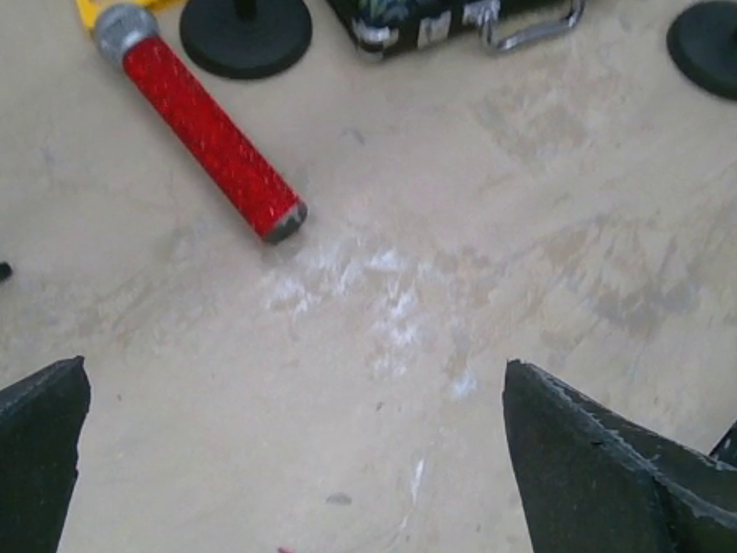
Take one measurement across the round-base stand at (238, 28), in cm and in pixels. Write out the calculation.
True size ≈ 10.7 cm
Opposite edges: (180, 31), (311, 25)
Size in the image = √((311 - 180)² + (31 - 25)²) = 131 px
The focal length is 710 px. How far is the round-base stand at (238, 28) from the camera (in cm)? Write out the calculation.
Depth = focal length × true size / size in the image = 710 × 10.7 / 131 = 58.0 cm
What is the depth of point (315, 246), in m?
0.510
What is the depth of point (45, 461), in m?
0.123
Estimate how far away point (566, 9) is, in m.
0.625
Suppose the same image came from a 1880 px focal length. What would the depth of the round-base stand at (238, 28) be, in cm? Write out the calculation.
Depth = focal length × true size / size in the image = 1880 × 10.7 / 131 = 153.6 cm
